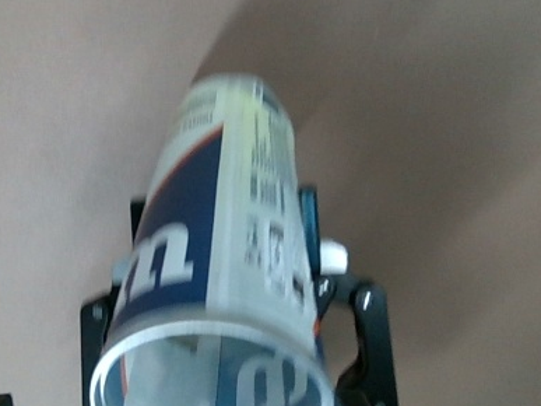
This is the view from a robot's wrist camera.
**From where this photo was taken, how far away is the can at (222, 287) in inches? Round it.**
7 inches

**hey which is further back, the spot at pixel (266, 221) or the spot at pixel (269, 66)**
the spot at pixel (269, 66)

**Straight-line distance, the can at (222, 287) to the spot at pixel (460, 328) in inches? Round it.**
13 inches

